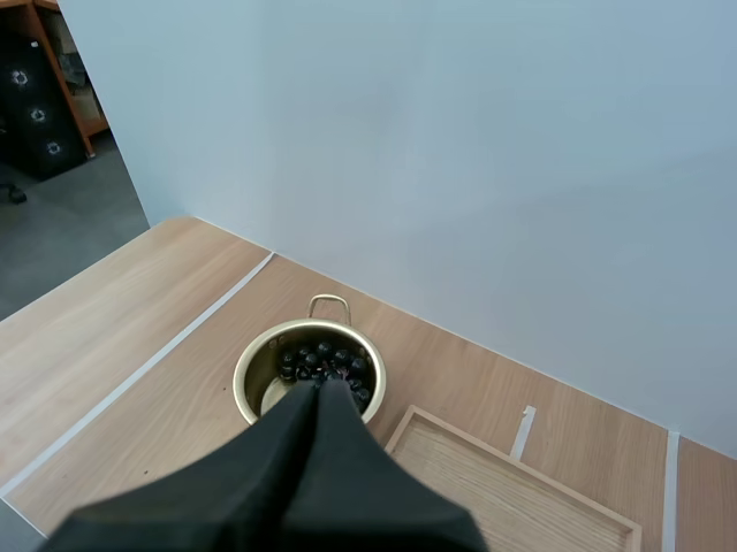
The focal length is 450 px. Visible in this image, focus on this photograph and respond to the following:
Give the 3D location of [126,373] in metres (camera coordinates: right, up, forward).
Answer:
(-0.311, -0.119, 0.563)

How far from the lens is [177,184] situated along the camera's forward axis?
76.7cm

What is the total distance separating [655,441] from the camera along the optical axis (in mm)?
537

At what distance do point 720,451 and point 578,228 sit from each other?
0.34 meters

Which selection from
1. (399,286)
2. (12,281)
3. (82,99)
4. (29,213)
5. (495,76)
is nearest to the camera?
(495,76)

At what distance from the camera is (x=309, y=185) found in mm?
608

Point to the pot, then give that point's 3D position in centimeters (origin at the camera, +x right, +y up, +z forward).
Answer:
(256,366), at (-13.5, -10.2, 52.3)

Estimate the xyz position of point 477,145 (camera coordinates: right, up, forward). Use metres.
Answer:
(0.106, 0.136, 0.452)

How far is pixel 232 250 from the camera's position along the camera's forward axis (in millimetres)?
745

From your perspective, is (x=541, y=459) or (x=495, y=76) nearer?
(x=495, y=76)

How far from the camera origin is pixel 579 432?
0.54 metres

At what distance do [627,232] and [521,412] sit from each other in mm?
254

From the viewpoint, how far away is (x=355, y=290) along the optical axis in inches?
27.33

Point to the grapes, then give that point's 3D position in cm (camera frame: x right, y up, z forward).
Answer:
[323, 361], at (-5.9, -9.9, 54.1)

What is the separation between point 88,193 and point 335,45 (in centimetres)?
216.3

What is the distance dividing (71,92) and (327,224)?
7.663ft

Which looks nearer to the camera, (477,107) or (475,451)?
(477,107)

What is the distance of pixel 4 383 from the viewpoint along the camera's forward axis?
0.54 metres

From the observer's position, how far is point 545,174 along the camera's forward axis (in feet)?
1.43
